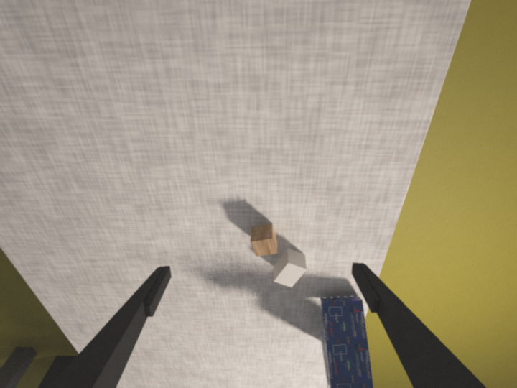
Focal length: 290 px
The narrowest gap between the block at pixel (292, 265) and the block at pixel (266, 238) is 2.5cm.
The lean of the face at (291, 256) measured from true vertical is 0 degrees.
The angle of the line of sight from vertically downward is 35 degrees.
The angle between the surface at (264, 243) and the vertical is 90 degrees.
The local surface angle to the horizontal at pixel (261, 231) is 90 degrees.
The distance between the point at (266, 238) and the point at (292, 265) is 6.4cm.
